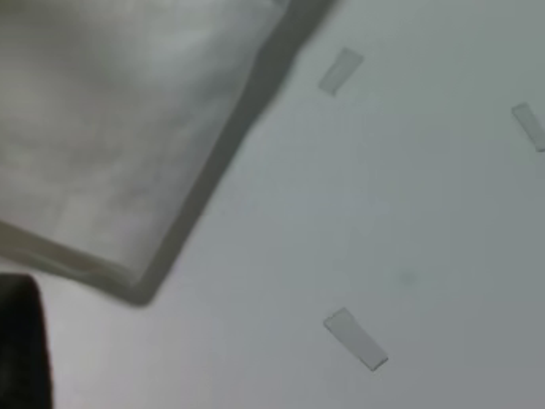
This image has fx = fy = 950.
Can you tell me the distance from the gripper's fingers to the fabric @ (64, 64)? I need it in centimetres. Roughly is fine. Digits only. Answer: 32
